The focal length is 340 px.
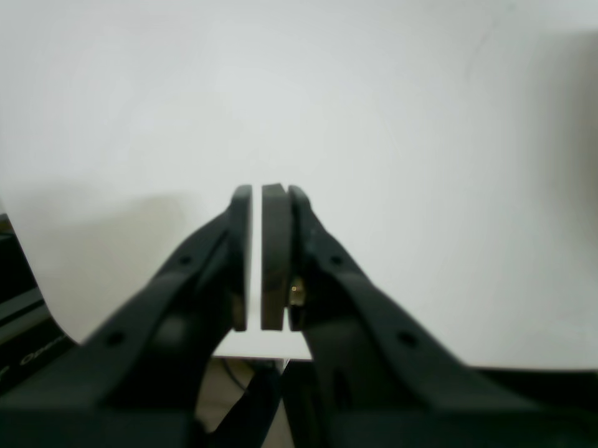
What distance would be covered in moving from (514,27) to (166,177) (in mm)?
195

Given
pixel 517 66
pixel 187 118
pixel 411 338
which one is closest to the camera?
pixel 411 338

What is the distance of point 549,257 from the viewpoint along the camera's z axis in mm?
156

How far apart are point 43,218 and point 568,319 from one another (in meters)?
0.37

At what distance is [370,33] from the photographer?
0.15 meters

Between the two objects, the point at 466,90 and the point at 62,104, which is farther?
the point at 62,104

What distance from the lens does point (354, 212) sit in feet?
0.60

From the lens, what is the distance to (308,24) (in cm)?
16.2

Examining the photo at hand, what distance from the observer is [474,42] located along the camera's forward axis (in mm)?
143

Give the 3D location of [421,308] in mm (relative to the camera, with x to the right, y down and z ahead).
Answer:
(64, 44, 185)

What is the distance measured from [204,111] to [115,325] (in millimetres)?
160

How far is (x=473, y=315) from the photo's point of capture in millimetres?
176

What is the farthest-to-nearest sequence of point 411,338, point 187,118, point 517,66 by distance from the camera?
1. point 187,118
2. point 517,66
3. point 411,338

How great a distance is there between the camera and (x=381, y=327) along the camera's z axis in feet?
0.22

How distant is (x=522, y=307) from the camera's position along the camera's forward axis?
6.55 inches

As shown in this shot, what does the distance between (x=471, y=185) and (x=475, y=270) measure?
0.04 meters

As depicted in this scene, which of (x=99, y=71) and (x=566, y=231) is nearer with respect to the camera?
(x=566, y=231)

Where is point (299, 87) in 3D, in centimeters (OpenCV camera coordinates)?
(0.0, -6.9, 17.2)

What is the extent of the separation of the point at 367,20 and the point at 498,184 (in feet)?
0.30

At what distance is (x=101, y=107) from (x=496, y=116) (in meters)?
0.23

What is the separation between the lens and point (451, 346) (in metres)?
0.18

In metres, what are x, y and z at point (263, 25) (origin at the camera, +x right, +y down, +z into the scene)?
(-0.018, -0.100, 0.169)

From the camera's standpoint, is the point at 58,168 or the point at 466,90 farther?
the point at 58,168
